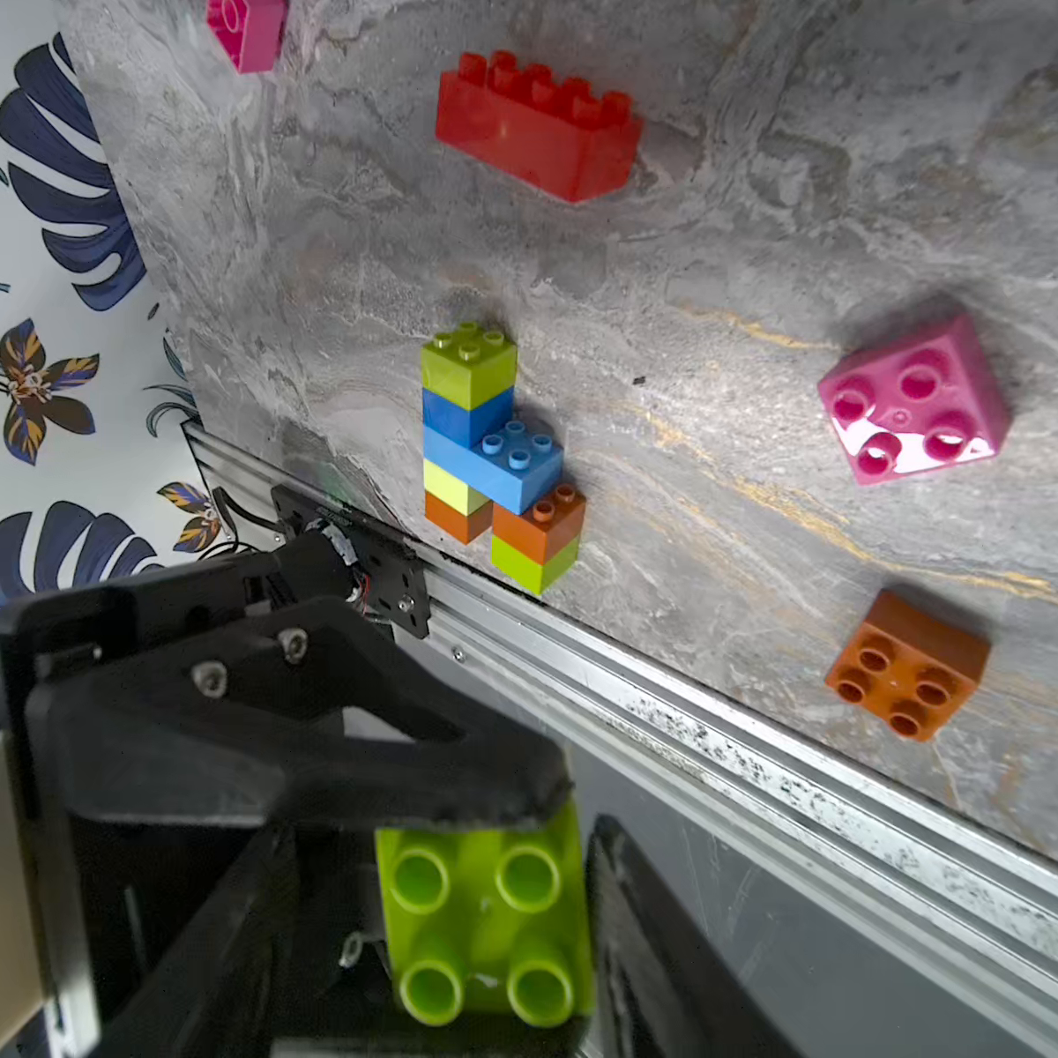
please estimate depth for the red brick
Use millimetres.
181 mm.
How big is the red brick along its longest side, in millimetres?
69 mm.
